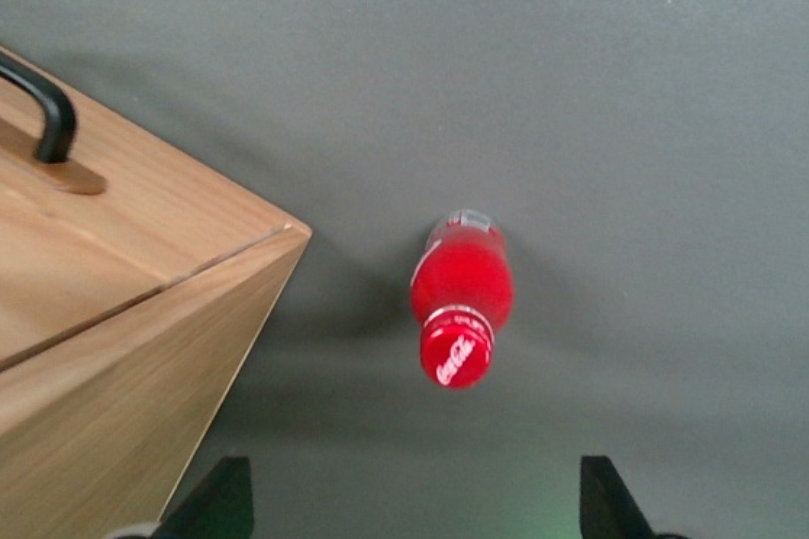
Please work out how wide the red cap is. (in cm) 2.6 centimetres
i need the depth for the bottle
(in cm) 24.4 centimetres
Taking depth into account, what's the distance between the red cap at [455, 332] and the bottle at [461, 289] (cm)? 4.4 centimetres
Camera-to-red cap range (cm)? 20.3 centimetres
